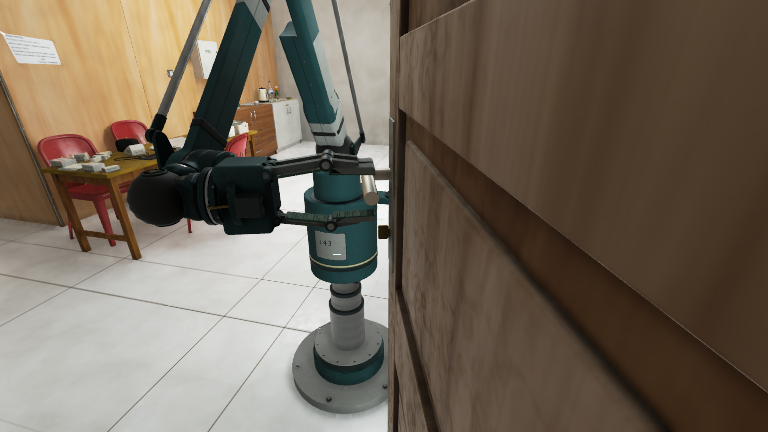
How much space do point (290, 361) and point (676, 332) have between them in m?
1.873

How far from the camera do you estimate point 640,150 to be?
0.312 feet

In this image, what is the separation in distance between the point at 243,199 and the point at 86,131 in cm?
398.2

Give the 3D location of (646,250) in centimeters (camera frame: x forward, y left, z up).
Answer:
(9.4, -7.3, -1.0)

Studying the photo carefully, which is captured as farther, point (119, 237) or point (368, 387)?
point (119, 237)

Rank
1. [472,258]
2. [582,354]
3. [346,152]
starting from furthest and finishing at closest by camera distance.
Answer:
[346,152] > [472,258] > [582,354]

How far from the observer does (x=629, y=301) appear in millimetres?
117

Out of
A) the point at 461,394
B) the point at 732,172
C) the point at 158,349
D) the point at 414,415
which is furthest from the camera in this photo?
the point at 158,349

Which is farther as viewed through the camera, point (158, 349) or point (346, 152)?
point (158, 349)

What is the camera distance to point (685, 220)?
0.083m

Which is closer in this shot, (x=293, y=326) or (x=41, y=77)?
(x=293, y=326)

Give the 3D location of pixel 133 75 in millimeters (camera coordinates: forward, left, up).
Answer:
(3704, 2723, 1527)

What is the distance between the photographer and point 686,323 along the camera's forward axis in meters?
0.084

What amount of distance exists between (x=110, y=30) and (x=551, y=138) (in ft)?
15.441

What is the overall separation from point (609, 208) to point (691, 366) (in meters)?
0.049

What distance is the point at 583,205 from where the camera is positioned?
119 mm

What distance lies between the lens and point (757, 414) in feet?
0.264

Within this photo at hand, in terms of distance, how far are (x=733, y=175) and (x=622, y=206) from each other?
3.1cm

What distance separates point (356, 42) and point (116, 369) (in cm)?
566.5

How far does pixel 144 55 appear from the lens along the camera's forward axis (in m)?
3.804

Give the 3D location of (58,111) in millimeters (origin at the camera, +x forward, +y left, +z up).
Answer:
(3065, 2927, 940)

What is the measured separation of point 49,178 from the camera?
9.999 feet

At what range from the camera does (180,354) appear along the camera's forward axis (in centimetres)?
178.1
